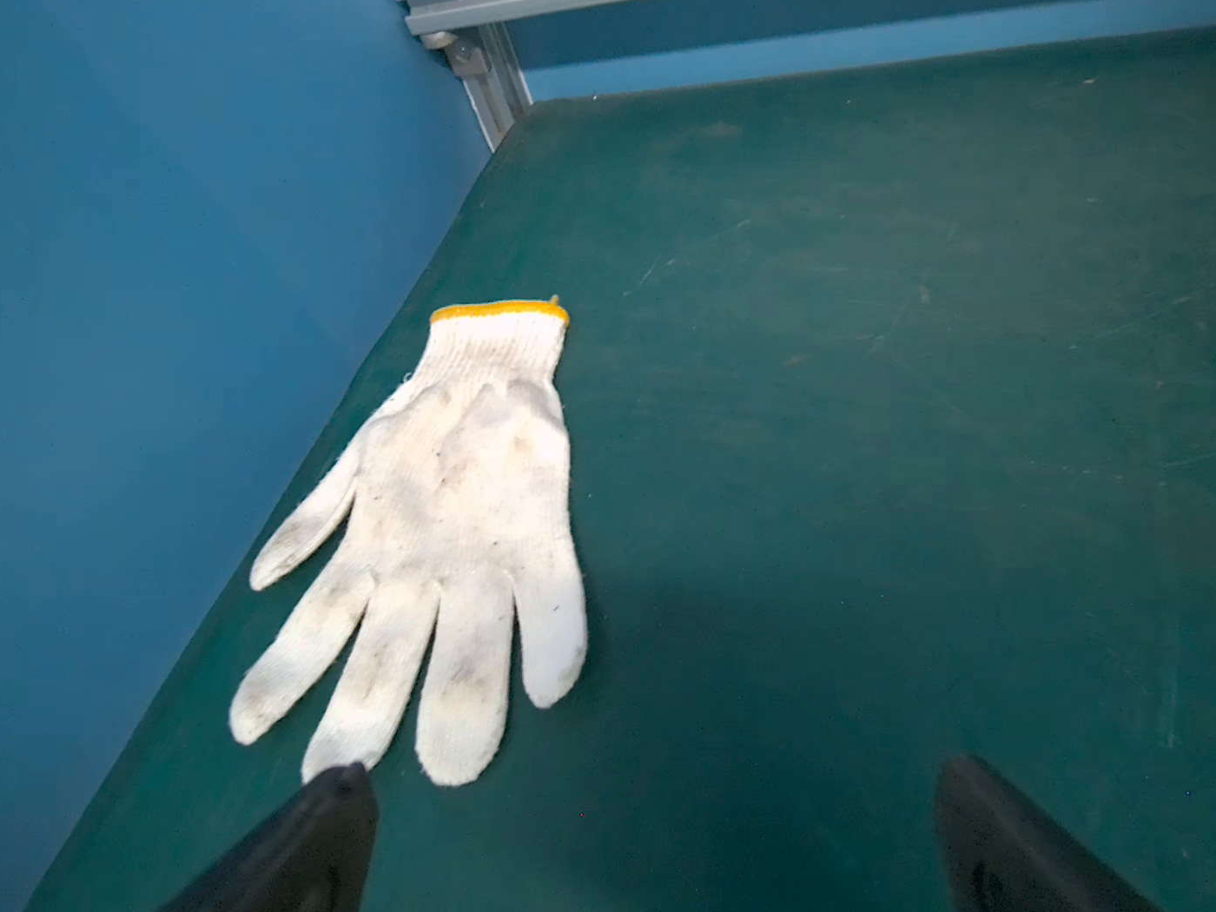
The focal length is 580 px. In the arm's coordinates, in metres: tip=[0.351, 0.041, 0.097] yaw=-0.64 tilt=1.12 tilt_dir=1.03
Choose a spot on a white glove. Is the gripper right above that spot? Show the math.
White glove: at (447, 523)
Where the gripper would land: (722, 817)
Offset right in the image ≈ -0.102 m
Offset up in the image ≈ 0.095 m
Image right, in the arm's axes = (cos(yaw), sin(yaw)) = (cos(-0.64), sin(-0.64)) = (0.802, -0.597)
Image up, in the arm's axes = (-sin(yaw), cos(yaw)) = (0.597, 0.802)
Move = offset right × image right + offset up × image up = -0.102 × (0.802, -0.597) + 0.095 × (0.597, 0.802) = (-0.025, 0.137) m
New position = tip + move = (0.351, 0.041) + (-0.025, 0.137) = (0.326, 0.178) m
Length of the move = √((-0.025)² + 0.137²) = 0.139 m
Lined up (within 0.02 m)? 0.139 ≥ 0.02, so no
